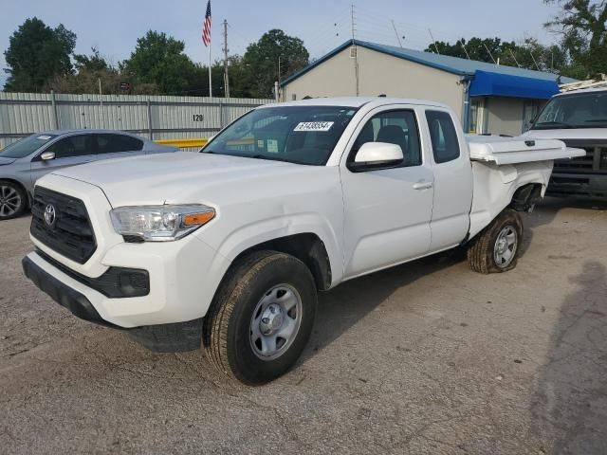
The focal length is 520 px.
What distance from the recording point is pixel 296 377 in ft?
11.4

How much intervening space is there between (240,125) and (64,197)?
206 cm

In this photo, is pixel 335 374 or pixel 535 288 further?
pixel 535 288

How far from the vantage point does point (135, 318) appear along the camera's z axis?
9.41ft

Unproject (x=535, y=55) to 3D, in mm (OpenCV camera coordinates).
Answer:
(25180, -18692, 56375)

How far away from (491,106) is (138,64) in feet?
185

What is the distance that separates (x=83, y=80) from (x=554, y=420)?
5560cm

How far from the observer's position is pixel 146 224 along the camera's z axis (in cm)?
284

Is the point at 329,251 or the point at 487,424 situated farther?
the point at 329,251

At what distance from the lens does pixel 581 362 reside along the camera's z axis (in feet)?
12.2

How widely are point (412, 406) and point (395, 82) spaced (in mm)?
22054

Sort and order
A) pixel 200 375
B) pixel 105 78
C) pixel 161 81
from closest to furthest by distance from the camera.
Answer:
pixel 200 375 → pixel 105 78 → pixel 161 81

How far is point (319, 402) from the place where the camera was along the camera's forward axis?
10.5 feet

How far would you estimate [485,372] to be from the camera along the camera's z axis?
3.58m

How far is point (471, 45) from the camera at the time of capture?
71.8 m

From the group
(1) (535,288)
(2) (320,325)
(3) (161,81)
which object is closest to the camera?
(2) (320,325)

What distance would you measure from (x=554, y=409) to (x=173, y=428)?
2.26 meters

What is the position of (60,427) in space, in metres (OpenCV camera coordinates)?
(-1.35, 1.12, 2.89)

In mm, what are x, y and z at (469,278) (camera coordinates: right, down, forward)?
(1832, 559, 5715)

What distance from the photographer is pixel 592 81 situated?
11.5 meters

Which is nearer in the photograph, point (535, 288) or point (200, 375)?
point (200, 375)

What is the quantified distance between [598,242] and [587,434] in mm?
5305

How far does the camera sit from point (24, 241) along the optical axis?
7.18m
